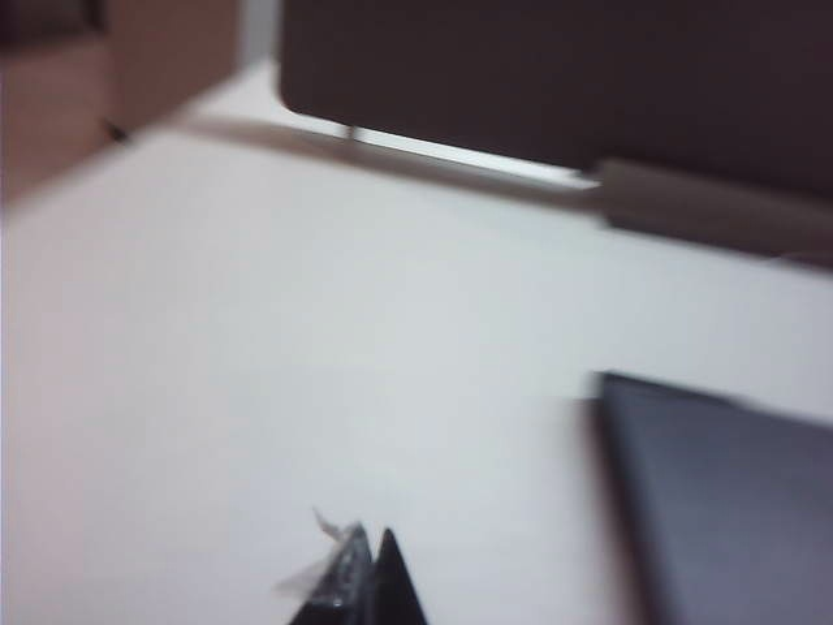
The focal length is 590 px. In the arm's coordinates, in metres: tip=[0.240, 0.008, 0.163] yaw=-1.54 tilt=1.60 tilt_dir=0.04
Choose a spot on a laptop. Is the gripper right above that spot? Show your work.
Laptop: pixel (729, 495)
Going straight down, the gripper lands: below the image
Offset right in the image: about 0.196 m
Offset up in the image: about 0.168 m
Image right, in the arm's axes = (cos(yaw), sin(yaw)) = (cos(-1.54), sin(-1.54)) = (0.031, -1.000)
Image up, in the arm's axes = (-sin(yaw), cos(yaw)) = (1.000, 0.031)
Move = offset right * image right + offset up * image up = 0.196 * (0.031, -1.000) + 0.168 * (1.000, 0.031) = (0.174, -0.191) m
Goal = tip + move = (0.240, 0.008) + (0.174, -0.191) = (0.414, -0.183) m
Length of the move = sqrt(0.174^2 + (-0.191)^2) = 0.258 m
Lined up (within 0.02 m)? 0.258 >= 0.02, so no
